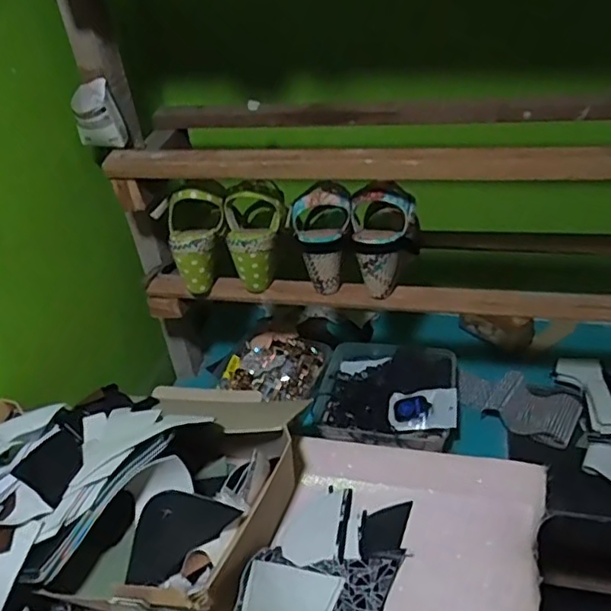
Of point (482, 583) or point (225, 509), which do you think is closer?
point (225, 509)

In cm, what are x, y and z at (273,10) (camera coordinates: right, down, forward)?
(-5.5, -50.6, 103.4)

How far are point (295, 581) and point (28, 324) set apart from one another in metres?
0.46

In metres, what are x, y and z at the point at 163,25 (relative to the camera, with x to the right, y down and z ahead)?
(-0.239, -0.473, 1.018)

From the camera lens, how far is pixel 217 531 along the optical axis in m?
0.56

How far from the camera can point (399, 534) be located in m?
0.66

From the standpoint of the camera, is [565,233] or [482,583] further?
[565,233]

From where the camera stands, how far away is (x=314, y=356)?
39.66 inches

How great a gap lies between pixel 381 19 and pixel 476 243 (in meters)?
0.38

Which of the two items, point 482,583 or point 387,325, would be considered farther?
point 387,325

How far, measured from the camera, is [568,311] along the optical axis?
77.2 centimetres

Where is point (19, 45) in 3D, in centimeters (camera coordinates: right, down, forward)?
(-33.8, -30.7, 71.0)

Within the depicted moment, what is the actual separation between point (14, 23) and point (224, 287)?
410 mm

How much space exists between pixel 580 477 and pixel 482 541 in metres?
0.27

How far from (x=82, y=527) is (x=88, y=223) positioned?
1.666 ft

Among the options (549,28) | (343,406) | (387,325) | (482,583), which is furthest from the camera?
(387,325)

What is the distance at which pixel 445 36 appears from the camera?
2.946ft

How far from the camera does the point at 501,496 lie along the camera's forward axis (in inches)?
26.72

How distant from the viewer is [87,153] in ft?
2.80

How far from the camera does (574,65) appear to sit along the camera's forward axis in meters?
0.83

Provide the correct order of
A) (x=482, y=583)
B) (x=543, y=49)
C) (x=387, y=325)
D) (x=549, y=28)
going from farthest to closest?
1. (x=387, y=325)
2. (x=543, y=49)
3. (x=549, y=28)
4. (x=482, y=583)

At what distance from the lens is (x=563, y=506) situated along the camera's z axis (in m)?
0.80

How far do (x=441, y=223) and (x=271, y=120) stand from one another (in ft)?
0.99
